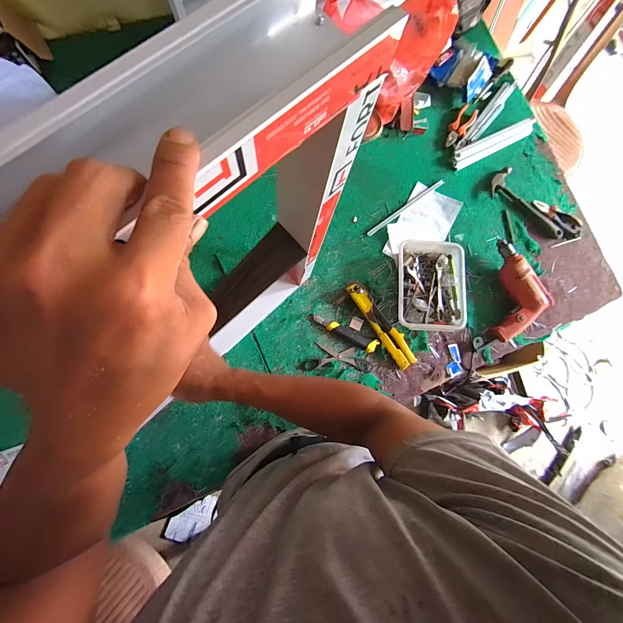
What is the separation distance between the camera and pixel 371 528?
20.4 cm

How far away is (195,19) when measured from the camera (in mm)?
167

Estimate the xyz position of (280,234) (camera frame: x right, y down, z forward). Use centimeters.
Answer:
(-5.1, -12.8, 49.1)

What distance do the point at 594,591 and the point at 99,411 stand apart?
24.2cm

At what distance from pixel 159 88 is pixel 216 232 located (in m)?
0.586

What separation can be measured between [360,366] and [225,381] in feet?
1.300

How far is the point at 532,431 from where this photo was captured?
4.621ft

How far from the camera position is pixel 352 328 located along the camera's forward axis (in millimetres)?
740

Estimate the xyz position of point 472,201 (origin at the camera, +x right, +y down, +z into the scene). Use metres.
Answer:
(0.452, -0.308, 0.829)

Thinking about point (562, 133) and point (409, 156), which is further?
point (562, 133)

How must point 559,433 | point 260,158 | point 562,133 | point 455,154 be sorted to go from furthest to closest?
point 559,433
point 562,133
point 455,154
point 260,158

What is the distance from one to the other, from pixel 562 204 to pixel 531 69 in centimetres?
58.5

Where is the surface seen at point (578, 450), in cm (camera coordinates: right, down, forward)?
(136.5, 70.7, 150.9)

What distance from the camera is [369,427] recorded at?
36.2 cm

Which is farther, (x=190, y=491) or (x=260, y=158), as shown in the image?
(x=190, y=491)

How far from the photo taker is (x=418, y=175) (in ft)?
2.714

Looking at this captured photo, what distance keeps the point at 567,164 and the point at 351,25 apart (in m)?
1.094

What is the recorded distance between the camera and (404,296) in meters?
0.737

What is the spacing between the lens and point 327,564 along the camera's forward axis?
0.626ft

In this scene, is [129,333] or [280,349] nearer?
[129,333]

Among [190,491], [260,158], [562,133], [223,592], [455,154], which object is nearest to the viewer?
[260,158]

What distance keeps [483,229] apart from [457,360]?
37.7 cm

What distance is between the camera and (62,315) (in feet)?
0.342
